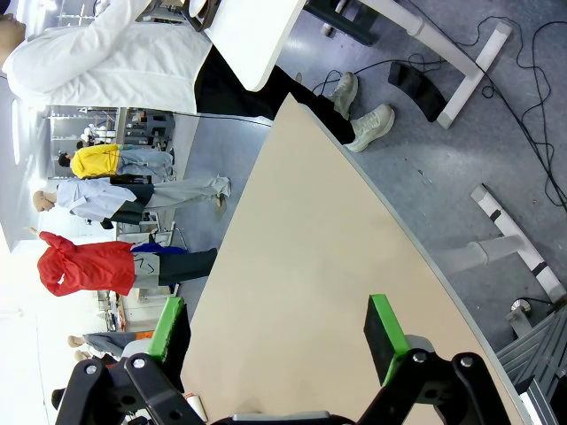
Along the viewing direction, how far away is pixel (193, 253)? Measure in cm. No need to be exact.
267
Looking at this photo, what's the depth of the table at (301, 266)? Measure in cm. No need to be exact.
48
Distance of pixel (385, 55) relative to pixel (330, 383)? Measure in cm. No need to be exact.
137
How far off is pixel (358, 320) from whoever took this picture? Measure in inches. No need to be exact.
15
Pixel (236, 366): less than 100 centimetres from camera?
Yes
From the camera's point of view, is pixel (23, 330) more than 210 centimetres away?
Yes
